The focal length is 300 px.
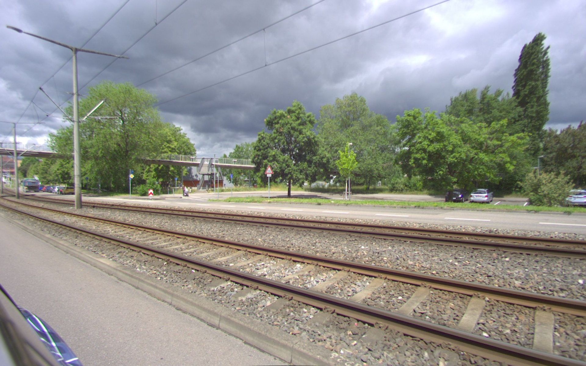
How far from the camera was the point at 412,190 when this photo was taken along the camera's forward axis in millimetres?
42754

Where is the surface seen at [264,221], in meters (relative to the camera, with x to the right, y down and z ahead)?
(-0.92, 1.49, 11.71)

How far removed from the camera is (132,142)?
52165 mm

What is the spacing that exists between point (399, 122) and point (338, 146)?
72.0 feet

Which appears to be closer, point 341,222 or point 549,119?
point 341,222

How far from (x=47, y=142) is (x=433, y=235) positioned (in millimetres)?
54561

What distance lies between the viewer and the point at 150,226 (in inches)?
445

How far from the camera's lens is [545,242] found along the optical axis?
664 centimetres

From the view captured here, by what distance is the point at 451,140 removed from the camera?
1939 cm

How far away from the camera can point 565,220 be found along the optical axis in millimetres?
11041

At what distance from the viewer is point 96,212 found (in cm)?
1712

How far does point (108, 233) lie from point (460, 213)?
48.2 ft

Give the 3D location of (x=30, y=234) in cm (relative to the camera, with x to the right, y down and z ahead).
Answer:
(-834, 164, 983)

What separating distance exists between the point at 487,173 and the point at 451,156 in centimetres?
423

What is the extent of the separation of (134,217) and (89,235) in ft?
13.5

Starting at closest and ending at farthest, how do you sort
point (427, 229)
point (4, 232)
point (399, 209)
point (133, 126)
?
point (427, 229) → point (4, 232) → point (399, 209) → point (133, 126)

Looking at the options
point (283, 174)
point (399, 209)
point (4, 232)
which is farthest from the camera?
point (283, 174)

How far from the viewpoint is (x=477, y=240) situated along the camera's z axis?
6251mm

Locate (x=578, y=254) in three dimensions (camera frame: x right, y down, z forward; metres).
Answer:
(5.01, 1.22, 5.26)

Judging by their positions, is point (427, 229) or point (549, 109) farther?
point (549, 109)

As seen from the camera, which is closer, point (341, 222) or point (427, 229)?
point (427, 229)

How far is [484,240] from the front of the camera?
6.13 meters

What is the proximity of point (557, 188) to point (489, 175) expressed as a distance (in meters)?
3.81
